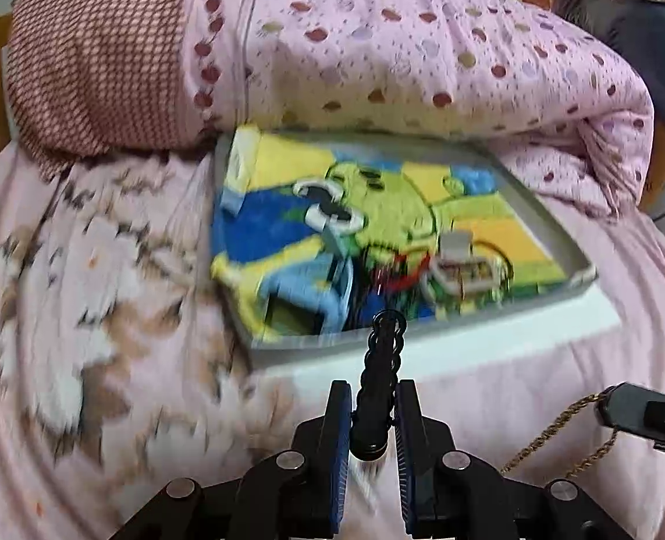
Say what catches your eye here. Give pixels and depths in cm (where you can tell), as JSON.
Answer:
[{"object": "folded dotted quilt", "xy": [396, 25], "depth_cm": 28.0}, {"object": "gold chain", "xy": [552, 425]}, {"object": "grey box", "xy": [579, 271]}, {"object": "pink floral bedspread", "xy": [46, 373]}, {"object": "checked pillow", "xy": [93, 53]}]

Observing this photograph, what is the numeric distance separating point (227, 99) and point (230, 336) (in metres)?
0.214

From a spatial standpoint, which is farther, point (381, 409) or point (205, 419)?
point (205, 419)

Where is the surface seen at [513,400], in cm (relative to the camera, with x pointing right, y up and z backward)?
(12.9, -9.2, -22.0)

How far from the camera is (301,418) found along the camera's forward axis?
7.61 inches

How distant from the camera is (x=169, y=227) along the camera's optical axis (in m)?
0.285

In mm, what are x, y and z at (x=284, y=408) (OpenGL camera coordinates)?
(-29, -80, -196)

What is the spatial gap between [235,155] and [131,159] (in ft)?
0.450

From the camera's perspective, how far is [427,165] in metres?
0.425

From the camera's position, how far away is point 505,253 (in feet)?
1.107

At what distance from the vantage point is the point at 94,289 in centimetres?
22.3

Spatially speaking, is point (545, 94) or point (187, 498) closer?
point (187, 498)

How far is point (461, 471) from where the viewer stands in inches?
2.63

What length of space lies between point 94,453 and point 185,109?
0.951ft

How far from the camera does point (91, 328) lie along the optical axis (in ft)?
0.653

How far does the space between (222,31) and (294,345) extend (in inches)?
10.81

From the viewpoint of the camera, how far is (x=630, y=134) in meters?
0.371

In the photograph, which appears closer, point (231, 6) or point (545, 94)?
point (231, 6)
